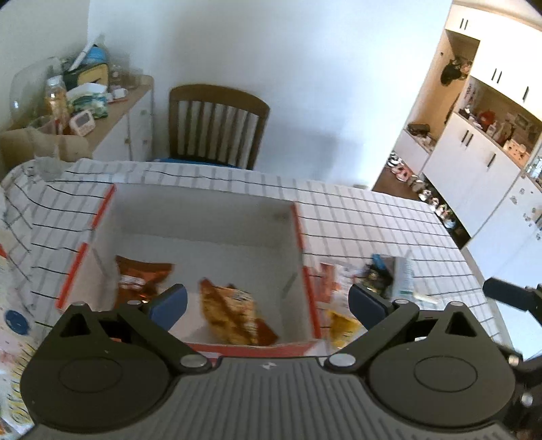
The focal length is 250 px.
<question>Any orange snack bag in view? Yes or no?</question>
<answer>Yes.</answer>
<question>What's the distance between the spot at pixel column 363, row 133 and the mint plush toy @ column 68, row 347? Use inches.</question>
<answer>No mint plush toy in this image.</answer>
<question>In this picture, how far from the camera is the spot at pixel column 456, row 218? Use inches.</question>
<answer>Around 77.1 in.</answer>
<question>How far is the spot at pixel column 62, row 273 from where the picture was taken? Use inches.</question>
<answer>Around 11.7 in.</answer>
<question>Point to a white cardboard box, then give the depth in inches.</question>
<answer>column 203, row 217, 14.8 in</answer>
